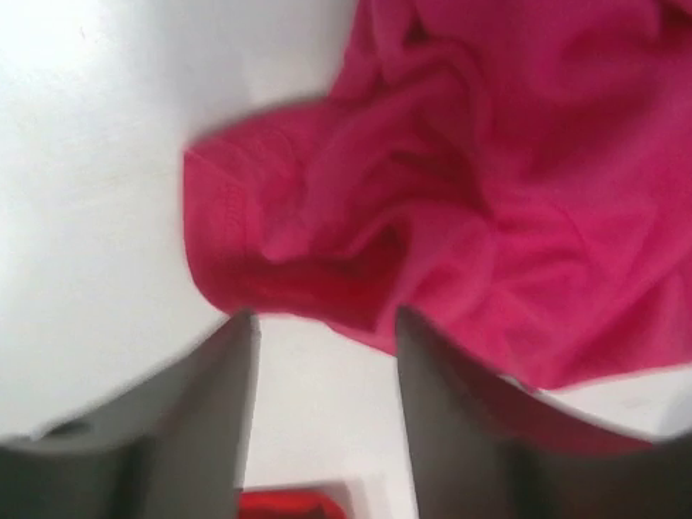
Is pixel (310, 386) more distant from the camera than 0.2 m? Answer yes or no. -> yes
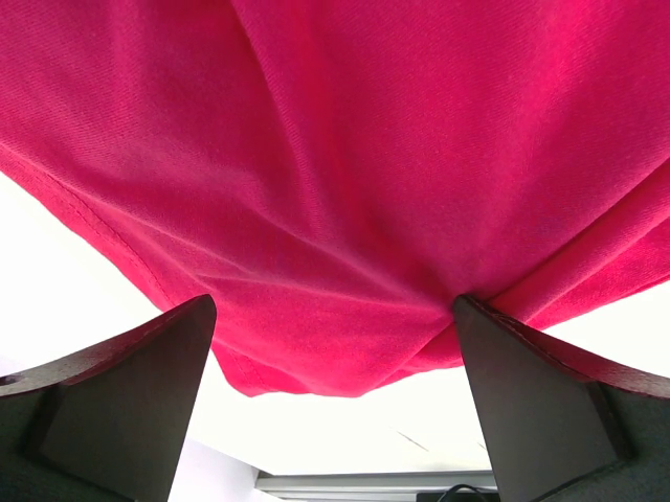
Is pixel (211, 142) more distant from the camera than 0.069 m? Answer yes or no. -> yes
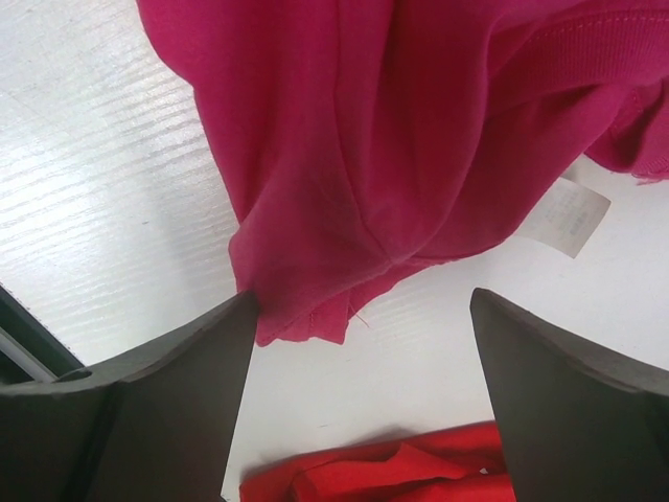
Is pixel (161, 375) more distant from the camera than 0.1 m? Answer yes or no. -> no
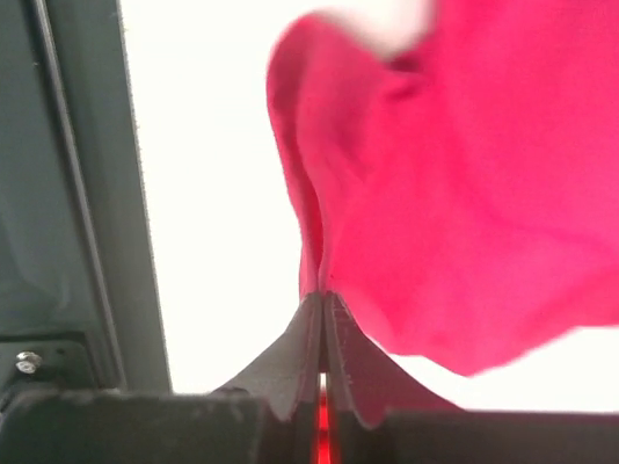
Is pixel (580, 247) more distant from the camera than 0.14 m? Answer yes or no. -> yes
